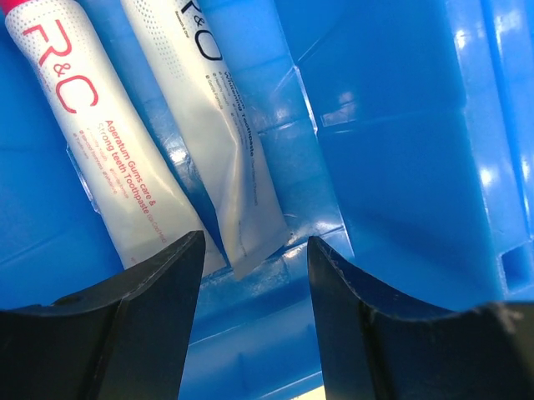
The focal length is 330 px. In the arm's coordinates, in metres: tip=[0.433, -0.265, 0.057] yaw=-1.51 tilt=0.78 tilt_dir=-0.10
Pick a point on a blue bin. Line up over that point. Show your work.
Blue bin: at (400, 125)
Spot straight below the gripper: (252, 238)
Offset right in the image ≈ 0.044 m
Offset up in the image ≈ 0.048 m
Image right, in the arm's axes = (cos(yaw), sin(yaw)) = (cos(-1.51), sin(-1.51)) = (0.061, -0.998)
Image up, in the arm's axes = (-sin(yaw), cos(yaw)) = (0.998, 0.061)
Move = offset right × image right + offset up × image up = 0.044 × (0.061, -0.998) + 0.048 × (0.998, 0.061) = (0.051, -0.041) m
Goal = tip + move = (0.433, -0.265) + (0.051, -0.041) = (0.484, -0.306) m
Length of the move = √(0.051² + (-0.041)²) = 0.065 m
Lined up to begin with (within 0.02 m)? 0.065 ≥ 0.02, so no
